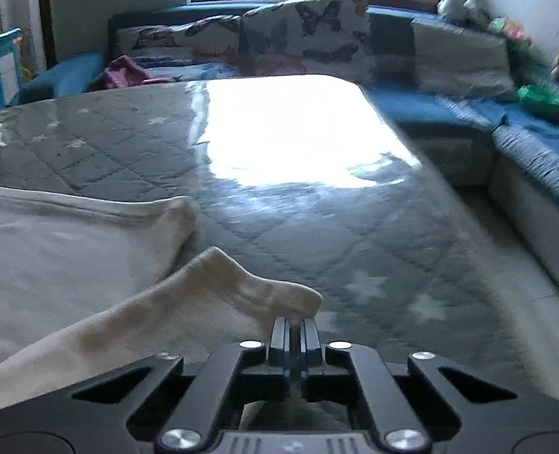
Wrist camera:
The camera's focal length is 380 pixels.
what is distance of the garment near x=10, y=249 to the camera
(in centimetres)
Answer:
22.6
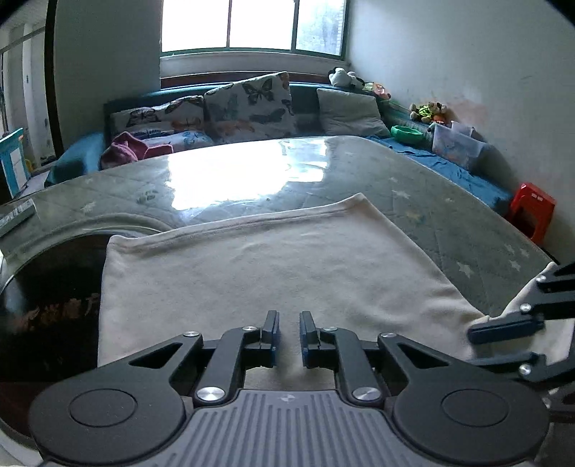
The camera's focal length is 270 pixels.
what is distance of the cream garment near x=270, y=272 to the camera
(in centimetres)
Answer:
21.3
